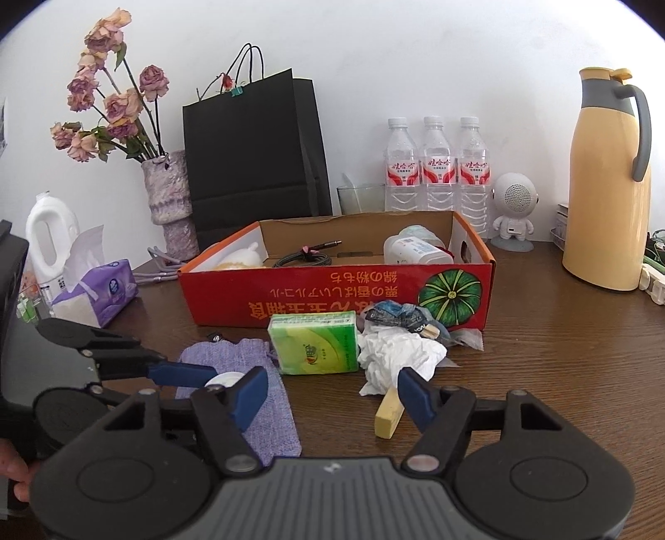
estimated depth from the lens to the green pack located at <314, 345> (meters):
0.233
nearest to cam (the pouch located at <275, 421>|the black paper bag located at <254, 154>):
pouch
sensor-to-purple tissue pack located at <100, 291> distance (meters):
0.359
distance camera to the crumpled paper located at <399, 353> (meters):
0.211
